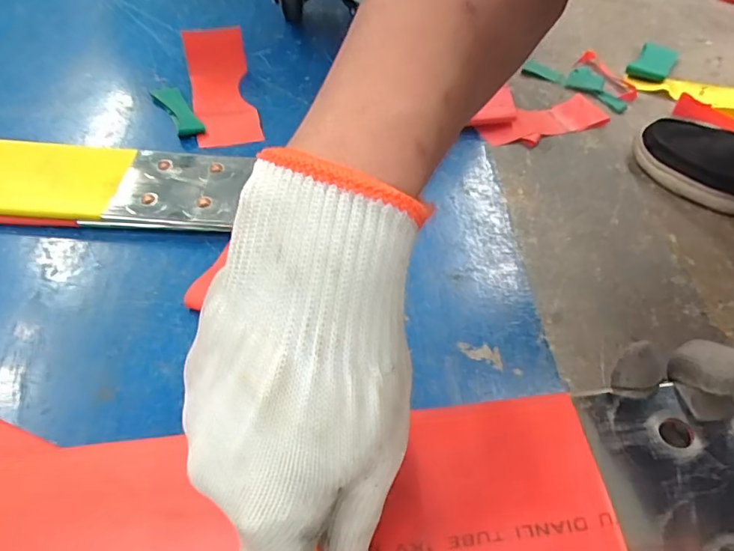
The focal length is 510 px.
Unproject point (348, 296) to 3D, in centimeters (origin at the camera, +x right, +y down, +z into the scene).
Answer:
(-0.5, 0.6, 15.1)

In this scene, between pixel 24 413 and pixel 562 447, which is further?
pixel 24 413

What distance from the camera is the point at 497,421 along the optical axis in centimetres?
22.8

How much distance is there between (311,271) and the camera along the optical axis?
0.149 metres

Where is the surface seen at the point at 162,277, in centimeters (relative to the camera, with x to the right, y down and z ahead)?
(-17.4, 0.2, 43.0)

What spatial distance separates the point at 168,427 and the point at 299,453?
0.233m

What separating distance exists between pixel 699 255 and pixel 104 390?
0.517 m

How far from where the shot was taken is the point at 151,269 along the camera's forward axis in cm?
43.6

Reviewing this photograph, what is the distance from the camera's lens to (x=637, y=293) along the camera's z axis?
44.0cm

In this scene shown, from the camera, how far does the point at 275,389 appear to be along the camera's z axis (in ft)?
0.490

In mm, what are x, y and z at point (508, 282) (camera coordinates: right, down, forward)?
(124, 6, 441)

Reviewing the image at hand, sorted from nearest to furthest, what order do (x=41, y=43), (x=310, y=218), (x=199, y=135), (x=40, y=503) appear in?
(x=310, y=218)
(x=40, y=503)
(x=199, y=135)
(x=41, y=43)

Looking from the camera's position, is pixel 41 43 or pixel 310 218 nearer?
pixel 310 218

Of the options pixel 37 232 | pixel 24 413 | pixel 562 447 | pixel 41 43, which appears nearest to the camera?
pixel 562 447

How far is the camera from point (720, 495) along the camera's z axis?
0.651ft

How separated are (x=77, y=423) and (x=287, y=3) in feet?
2.153

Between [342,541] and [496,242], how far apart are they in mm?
344

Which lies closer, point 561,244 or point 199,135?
point 561,244

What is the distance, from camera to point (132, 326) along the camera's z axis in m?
0.397

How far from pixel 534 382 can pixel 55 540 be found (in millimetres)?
307

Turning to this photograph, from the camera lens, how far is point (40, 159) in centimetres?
49.1

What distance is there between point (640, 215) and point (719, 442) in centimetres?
34.4

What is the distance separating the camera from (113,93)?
59.2 cm
